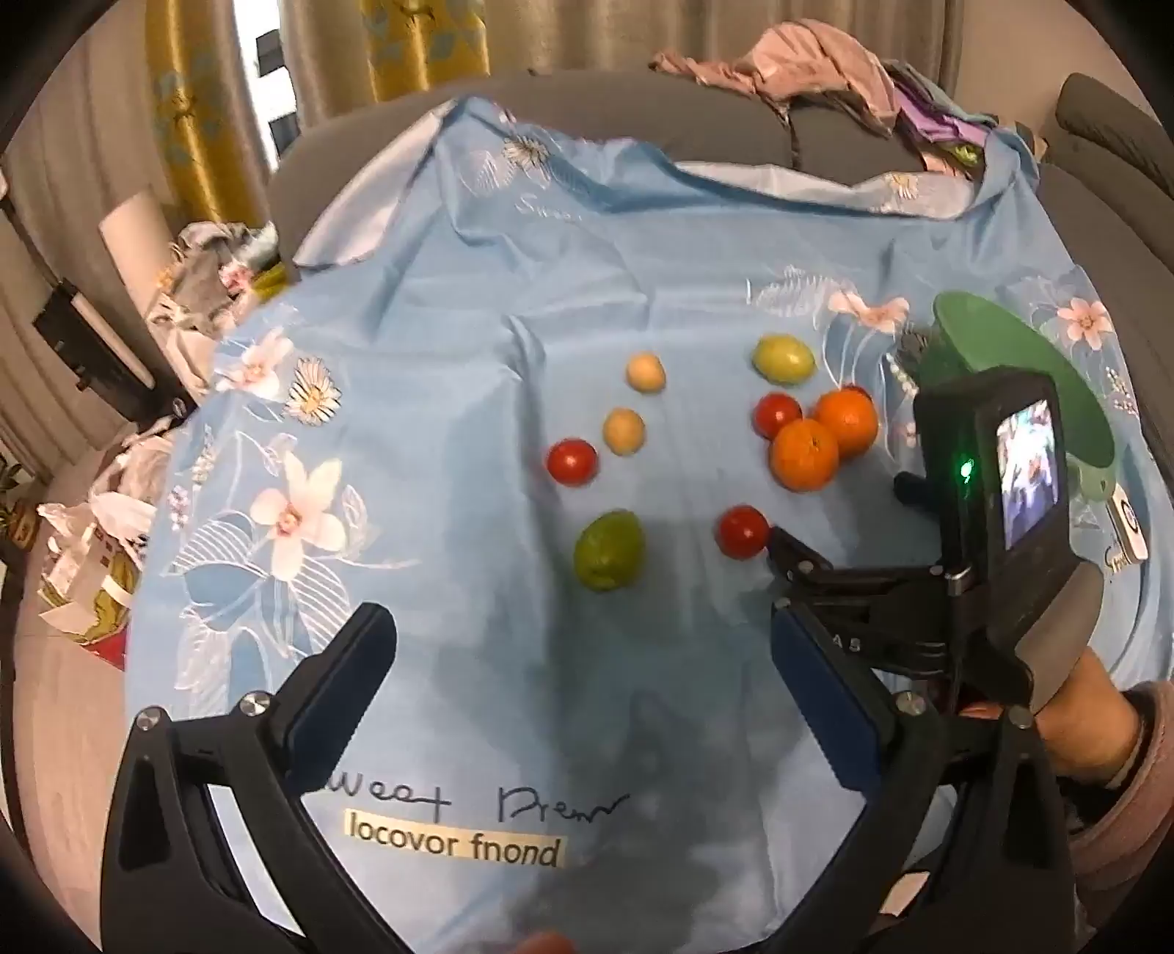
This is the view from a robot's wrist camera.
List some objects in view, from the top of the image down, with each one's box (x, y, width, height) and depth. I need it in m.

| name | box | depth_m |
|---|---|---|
| green fruit | [752, 335, 63, 50] | 0.293 |
| small yellow fruit | [626, 352, 40, 41] | 0.288 |
| red cherry tomato | [752, 392, 51, 48] | 0.263 |
| small yellow fruit | [602, 408, 44, 48] | 0.261 |
| red cherry tomato | [546, 438, 52, 49] | 0.247 |
| red cherry tomato | [715, 504, 55, 56] | 0.218 |
| green fruit | [574, 510, 72, 82] | 0.204 |

